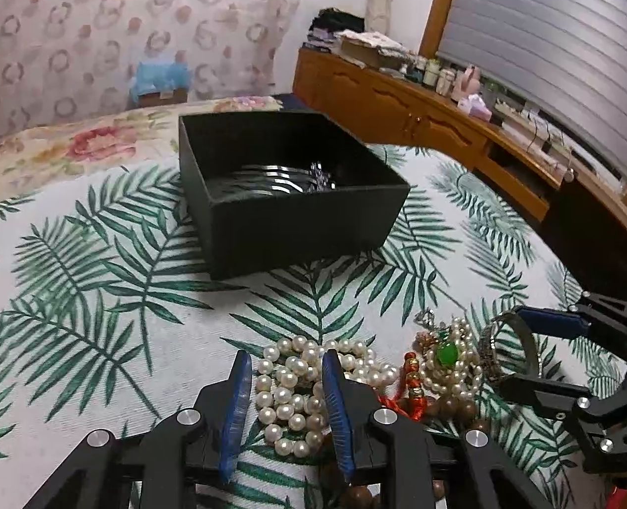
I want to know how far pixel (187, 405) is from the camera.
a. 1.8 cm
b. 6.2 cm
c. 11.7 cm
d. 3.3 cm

c

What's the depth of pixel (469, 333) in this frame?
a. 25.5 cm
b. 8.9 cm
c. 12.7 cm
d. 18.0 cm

d

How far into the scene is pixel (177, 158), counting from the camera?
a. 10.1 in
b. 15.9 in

a

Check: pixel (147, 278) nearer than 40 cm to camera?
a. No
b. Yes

b

